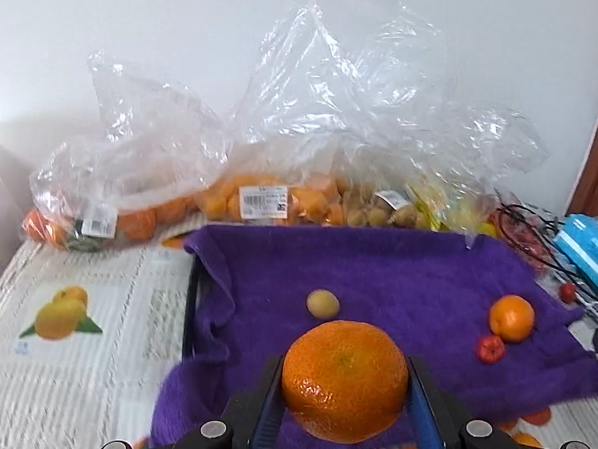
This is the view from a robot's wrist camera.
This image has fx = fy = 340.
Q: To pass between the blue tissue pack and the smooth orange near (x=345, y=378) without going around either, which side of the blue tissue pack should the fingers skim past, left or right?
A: Left
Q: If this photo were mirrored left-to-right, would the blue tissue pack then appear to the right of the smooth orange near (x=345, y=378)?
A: No
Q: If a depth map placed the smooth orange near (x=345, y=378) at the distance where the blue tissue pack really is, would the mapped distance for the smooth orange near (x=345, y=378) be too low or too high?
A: Too high
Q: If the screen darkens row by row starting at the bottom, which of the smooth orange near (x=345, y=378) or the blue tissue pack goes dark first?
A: The smooth orange
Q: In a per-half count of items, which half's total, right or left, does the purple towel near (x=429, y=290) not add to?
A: Left
